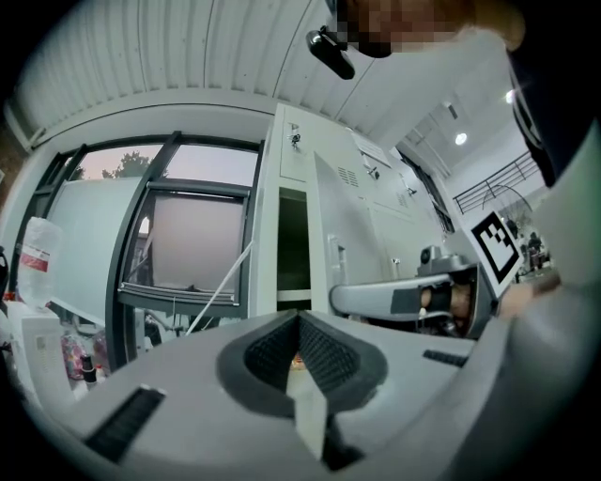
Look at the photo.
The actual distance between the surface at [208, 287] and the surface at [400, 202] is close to 1147 millimeters.
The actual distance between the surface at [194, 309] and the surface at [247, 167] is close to 1225 millimeters.
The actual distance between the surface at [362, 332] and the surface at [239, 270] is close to 871 millimeters.
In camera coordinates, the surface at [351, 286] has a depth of 117 millimeters.
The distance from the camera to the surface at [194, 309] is 671 millimeters.
